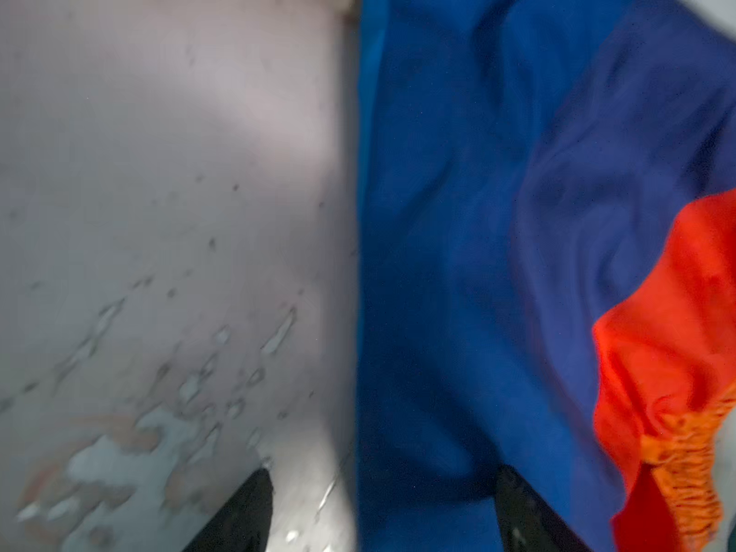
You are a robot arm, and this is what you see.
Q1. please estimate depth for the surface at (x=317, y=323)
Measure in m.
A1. I'd say 0.103 metres.

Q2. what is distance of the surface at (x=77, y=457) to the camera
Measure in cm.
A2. Maybe 7.8 centimetres.

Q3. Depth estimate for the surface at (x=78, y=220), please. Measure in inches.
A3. 3.1 inches.

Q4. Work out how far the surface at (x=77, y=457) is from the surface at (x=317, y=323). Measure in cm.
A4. Best guess: 6.7 centimetres.

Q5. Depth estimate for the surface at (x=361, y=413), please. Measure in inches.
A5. The surface at (x=361, y=413) sits about 4.2 inches away.

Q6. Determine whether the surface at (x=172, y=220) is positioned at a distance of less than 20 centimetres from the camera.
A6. Yep

